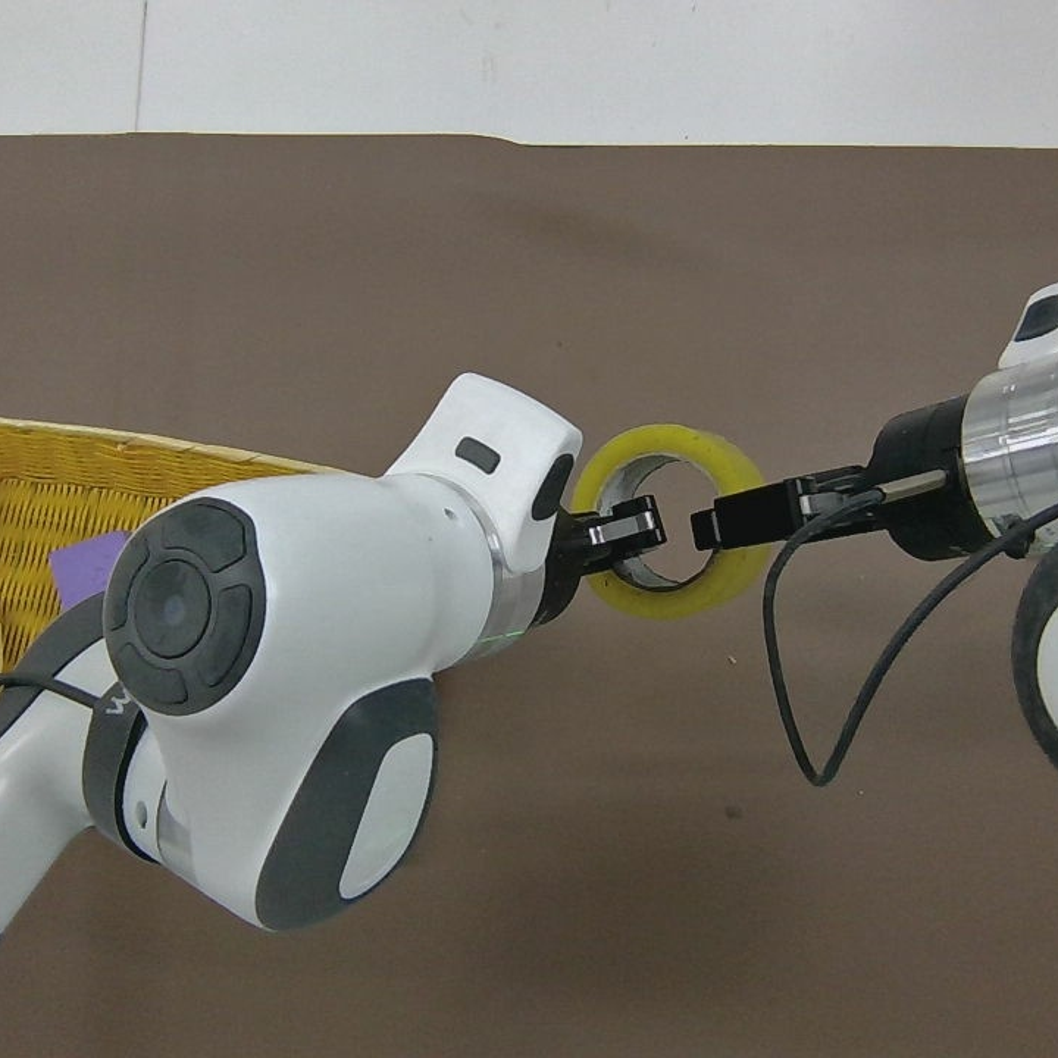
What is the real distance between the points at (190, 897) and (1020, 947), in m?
0.688
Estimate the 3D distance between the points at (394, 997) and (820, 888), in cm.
36.4
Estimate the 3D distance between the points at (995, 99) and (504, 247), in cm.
48.1
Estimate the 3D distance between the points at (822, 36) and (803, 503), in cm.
67.4
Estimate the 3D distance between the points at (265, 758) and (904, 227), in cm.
79.6
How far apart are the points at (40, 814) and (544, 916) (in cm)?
51.1
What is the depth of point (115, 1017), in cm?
81.4
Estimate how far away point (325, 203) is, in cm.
92.5
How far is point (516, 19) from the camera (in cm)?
95.3
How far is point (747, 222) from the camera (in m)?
0.922
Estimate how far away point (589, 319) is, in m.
0.907
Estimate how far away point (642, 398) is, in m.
0.895
